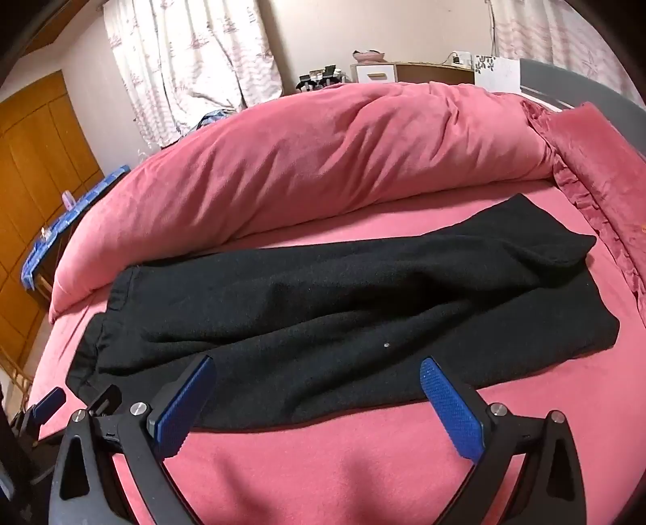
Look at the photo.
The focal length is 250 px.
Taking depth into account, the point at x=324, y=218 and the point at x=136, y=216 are 312 mm apart.
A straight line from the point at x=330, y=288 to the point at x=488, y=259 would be 172 mm long.
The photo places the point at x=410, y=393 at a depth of 194 mm.
